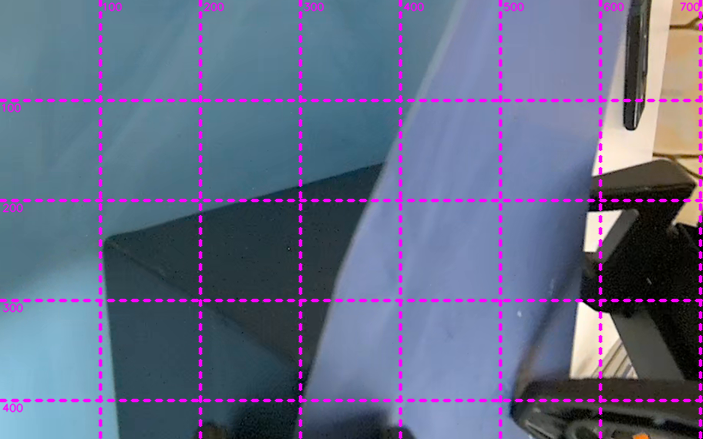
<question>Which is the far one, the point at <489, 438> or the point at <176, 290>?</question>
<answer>Probably the point at <489, 438>.</answer>
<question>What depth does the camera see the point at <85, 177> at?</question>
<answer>About 11.7 centimetres.</answer>
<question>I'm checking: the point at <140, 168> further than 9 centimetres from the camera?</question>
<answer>Yes.</answer>
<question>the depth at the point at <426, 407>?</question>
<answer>It's 11.7 centimetres away.</answer>
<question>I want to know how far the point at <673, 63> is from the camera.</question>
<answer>Its depth is about 63.4 centimetres.</answer>
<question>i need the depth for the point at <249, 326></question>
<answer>It's roughly 9.1 centimetres from the lens.</answer>
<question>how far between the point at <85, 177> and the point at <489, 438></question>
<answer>~12.2 centimetres</answer>
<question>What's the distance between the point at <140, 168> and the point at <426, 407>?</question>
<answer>Estimated: 8.6 centimetres.</answer>
